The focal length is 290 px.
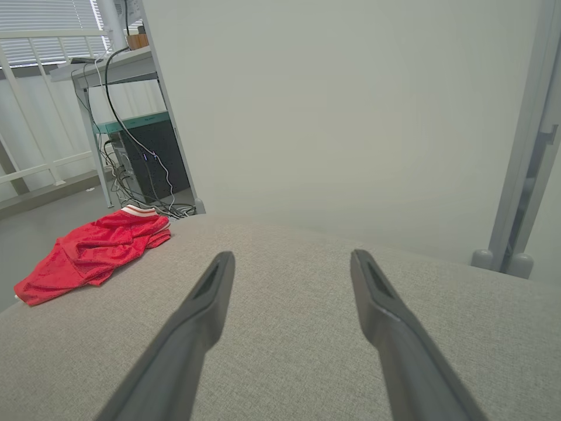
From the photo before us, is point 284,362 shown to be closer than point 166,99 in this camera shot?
Yes

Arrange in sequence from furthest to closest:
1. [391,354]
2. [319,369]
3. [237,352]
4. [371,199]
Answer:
1. [371,199]
2. [237,352]
3. [319,369]
4. [391,354]

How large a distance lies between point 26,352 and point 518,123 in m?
0.82

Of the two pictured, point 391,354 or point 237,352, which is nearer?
point 391,354

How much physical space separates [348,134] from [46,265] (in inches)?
25.18

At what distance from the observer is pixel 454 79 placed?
53.3 cm

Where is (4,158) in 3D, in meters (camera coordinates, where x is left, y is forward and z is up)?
(1.859, 1.952, 0.349)

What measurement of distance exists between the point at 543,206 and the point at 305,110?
0.54 meters

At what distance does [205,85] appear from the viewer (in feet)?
2.92

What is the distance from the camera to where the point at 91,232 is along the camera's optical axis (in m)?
0.49

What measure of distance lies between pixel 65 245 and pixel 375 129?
629 millimetres

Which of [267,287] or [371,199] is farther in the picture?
[371,199]

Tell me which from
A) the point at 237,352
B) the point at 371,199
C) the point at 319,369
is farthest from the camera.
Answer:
the point at 371,199

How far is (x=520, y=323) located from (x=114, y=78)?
1485mm

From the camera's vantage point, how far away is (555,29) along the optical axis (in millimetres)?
431

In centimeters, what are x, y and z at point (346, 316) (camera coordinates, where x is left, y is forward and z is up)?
(-7.1, 30.3, -11.6)

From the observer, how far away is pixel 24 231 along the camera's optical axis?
1.78m

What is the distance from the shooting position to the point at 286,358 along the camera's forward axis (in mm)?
266

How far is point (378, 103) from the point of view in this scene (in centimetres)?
62.7

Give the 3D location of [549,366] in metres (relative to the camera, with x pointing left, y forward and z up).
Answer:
(-0.231, 0.221, -0.133)

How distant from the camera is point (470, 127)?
54.4 centimetres

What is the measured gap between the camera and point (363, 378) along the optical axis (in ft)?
0.77

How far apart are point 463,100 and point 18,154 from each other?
8.605 ft
